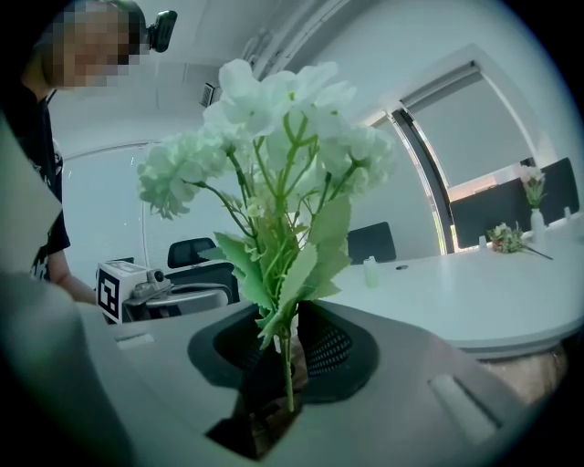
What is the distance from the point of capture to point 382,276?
1.891ft

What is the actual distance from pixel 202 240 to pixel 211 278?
27.0cm

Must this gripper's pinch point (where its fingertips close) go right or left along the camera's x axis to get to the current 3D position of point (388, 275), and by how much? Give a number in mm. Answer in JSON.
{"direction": "right", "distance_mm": 477}

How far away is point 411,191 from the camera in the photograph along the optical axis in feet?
2.252

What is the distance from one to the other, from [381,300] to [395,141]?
95.7cm

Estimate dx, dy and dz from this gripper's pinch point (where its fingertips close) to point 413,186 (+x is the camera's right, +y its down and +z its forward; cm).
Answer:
(76.9, -32.8, 56.0)

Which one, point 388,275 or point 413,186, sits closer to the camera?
point 388,275

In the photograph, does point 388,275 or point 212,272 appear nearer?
point 388,275

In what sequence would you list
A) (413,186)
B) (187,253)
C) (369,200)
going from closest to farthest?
(413,186) → (187,253) → (369,200)

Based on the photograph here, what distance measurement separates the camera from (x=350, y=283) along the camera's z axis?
636mm

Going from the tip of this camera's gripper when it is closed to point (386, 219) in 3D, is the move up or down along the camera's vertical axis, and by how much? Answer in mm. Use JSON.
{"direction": "up", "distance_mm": 132}

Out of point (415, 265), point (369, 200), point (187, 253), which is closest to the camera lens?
point (415, 265)

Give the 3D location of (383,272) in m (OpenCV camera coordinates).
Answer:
(0.483, 0.217, 0.624)

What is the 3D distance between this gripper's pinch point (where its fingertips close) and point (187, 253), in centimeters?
96.1

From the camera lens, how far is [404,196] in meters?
0.724

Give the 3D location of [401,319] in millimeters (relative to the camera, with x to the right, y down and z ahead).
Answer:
(289, 234, 267)

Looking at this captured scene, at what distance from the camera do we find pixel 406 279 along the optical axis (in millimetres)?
454

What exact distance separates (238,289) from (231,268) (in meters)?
0.156

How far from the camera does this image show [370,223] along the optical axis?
941 mm

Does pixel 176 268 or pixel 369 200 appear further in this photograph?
pixel 369 200

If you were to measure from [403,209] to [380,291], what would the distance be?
0.605m

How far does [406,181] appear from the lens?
696 mm

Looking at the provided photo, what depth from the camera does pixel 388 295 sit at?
1.342 feet

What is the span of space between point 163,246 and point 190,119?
1532mm

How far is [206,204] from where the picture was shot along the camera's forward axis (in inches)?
46.66

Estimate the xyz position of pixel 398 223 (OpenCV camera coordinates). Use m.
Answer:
(0.714, -0.045, 0.782)

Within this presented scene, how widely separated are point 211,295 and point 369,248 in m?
0.900
